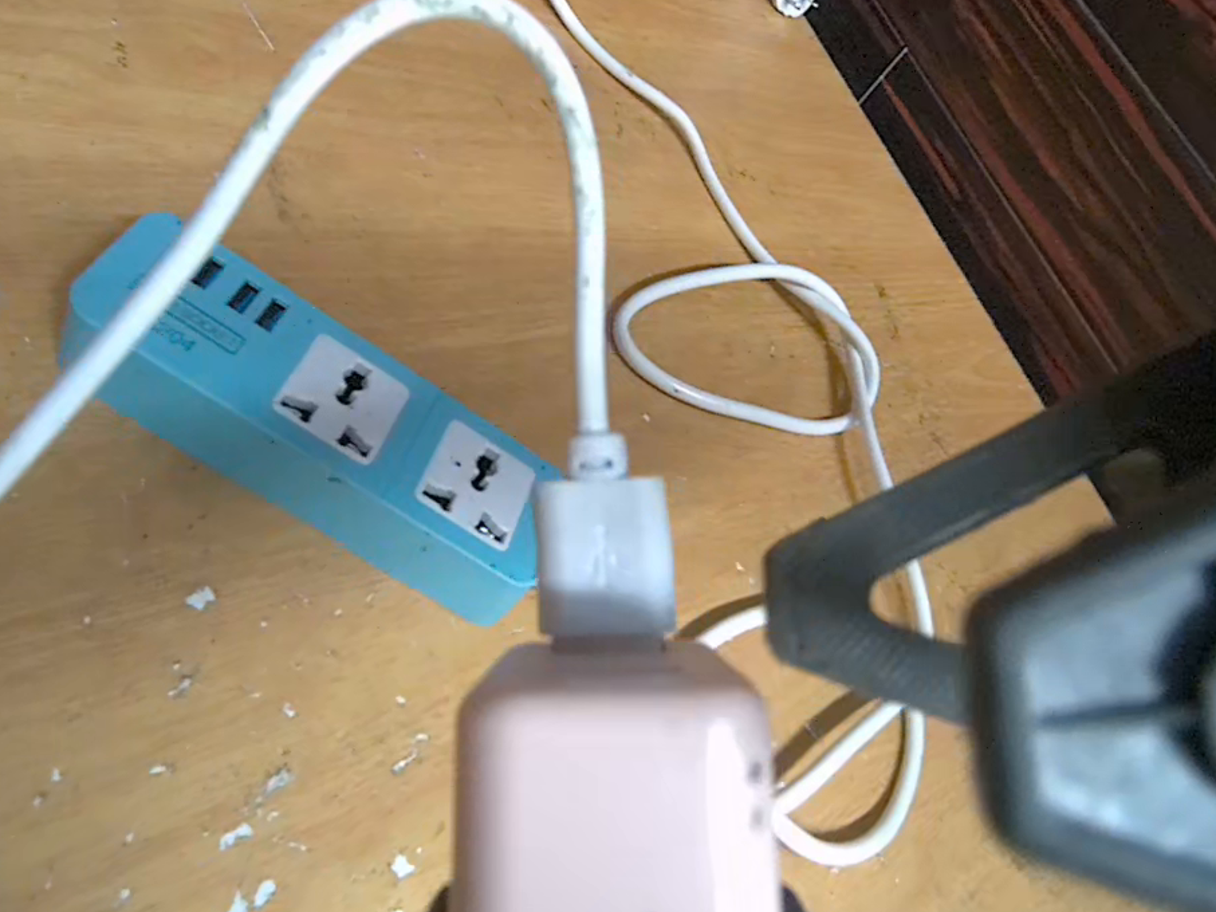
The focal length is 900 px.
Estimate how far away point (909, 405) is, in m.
0.520
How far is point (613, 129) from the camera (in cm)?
49.5
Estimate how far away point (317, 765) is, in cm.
25.3
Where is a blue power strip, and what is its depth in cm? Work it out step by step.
Position in the image: (250, 381)
Edge pixels: (298, 517), (394, 361)
Apparent span = sqrt((394 - 298)^2 + (517 - 361)^2) = 183 px
Physical span: about 5.5 cm
Distance from the camera = focal length * physical span / apparent span = 900 * 5.5 / 183 = 27.0 cm
